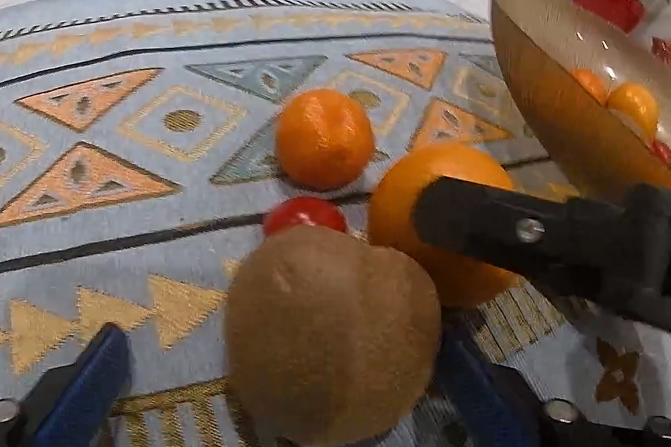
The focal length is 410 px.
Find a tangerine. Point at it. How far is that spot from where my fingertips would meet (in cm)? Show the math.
Where the fingertips would meet: pixel (281, 322), depth ≈ 13.1 cm
Tangerine: pixel (323, 144), depth ≈ 15.8 cm
Forward = object depth - fingertip depth = 15.8 - 13.1 = 2.7 cm
Right of the fingertips ≈ 1.6 cm
Down from the fingertips ≈ -6.2 cm
Straight-line distance = √(forward² + right² + down²) = √(2.7² + 1.6² + (-6.2)²) = 6.9 cm
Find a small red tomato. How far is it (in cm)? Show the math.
Location: (301, 210)
Edge pixels: (265, 217), (342, 213)
Span in the image = √((342 - 265)² + (217 - 213)²) = 77 px
True span ≈ 2.7 cm
Distance from the camera = focal length · true span / span in the image = 410 · 2.7 / 77 = 14.4 cm
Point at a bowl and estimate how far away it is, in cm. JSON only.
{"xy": [542, 32], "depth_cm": 27.4}
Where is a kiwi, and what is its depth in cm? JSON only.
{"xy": [331, 318], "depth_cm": 8.5}
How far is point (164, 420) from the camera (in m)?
0.11
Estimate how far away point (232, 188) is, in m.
0.17
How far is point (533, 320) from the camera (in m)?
0.14
